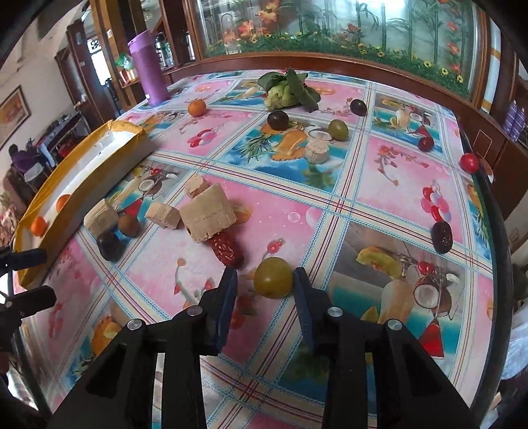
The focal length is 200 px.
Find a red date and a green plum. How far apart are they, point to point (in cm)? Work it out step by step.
Red date: pixel (228, 249), depth ≈ 12.7 cm
Green plum: pixel (272, 277), depth ≈ 11.1 cm
Difference across the image ≈ 3.1 cm
Depth difference = 12.7 - 11.1 = 1.6 cm
Distance = sqrt(difference across the image^2 + depth difference^2) = sqrt(3.1^2 + 1.6^2) = 3.5 cm
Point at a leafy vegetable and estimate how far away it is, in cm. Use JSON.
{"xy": [287, 88], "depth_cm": 25.7}
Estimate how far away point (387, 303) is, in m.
0.108
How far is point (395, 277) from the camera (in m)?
0.117
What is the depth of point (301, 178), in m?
0.183
